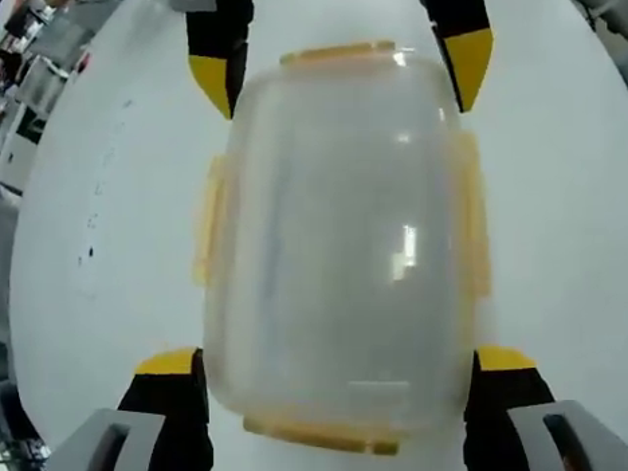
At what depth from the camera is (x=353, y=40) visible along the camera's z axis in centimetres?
21.1

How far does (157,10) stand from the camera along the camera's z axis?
0.402 metres

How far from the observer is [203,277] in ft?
0.668

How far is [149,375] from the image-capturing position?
0.079 m

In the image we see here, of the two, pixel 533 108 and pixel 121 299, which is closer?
pixel 533 108

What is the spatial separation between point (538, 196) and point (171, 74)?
404 millimetres

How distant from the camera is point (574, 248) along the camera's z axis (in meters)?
0.127

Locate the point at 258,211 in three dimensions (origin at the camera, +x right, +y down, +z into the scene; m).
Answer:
(-0.038, -0.016, 0.191)

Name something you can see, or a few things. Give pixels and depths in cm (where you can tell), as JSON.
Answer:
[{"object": "box", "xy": [341, 243]}, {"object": "white table", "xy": [569, 218], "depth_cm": 13.2}]

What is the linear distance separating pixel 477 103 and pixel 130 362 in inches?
14.70

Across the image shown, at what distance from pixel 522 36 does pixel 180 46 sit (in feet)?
1.371

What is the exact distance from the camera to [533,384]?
0.203ft

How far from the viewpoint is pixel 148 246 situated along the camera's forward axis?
232mm

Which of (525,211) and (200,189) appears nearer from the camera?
(525,211)

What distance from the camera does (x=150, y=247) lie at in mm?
230

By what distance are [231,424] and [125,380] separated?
0.135 meters

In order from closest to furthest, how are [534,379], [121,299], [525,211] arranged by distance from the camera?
[534,379] → [525,211] → [121,299]

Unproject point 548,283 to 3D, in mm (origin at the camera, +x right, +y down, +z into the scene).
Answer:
(144, 33, 131)
